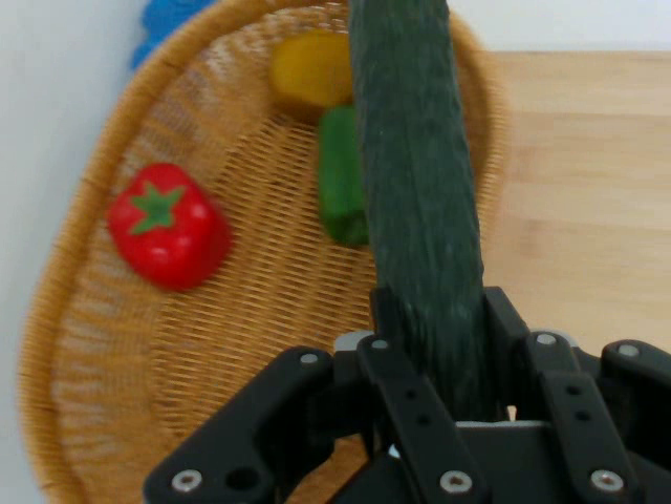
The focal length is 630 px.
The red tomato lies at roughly 15.1 inches from the camera.
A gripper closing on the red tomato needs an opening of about 2.9 inches.
